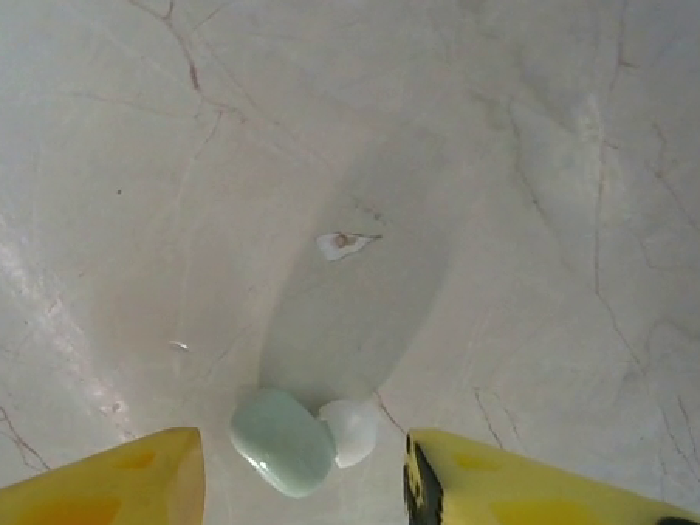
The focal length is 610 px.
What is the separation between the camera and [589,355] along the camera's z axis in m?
0.13

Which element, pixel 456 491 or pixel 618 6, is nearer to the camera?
pixel 456 491

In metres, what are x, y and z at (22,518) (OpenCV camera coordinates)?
(-0.036, 0.028, 0.065)

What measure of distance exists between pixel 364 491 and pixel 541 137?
81 mm

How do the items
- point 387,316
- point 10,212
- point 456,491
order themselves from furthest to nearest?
point 387,316
point 10,212
point 456,491

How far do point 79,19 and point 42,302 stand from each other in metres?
0.05

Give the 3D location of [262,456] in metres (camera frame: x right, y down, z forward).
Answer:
(-0.016, 0.034, 0.108)

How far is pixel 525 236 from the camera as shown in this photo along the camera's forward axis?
0.12 metres

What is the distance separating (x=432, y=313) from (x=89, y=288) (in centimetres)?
6.4

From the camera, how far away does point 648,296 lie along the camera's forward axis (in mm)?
132

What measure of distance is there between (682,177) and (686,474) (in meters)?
0.07

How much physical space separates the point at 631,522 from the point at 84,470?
0.206 ft

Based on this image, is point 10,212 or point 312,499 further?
point 312,499

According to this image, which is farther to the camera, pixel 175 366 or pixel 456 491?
pixel 175 366

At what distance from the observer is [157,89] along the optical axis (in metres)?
0.10

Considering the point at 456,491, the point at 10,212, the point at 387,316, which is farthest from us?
the point at 387,316

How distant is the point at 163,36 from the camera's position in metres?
0.09

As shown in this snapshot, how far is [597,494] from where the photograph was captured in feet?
0.24

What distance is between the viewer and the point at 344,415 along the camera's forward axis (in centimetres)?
12.3

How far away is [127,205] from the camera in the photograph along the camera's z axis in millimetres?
100

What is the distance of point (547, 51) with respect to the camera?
0.11 m

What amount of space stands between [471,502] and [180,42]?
77 mm

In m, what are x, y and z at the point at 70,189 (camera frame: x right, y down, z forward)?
(-0.046, -0.012, 0.097)
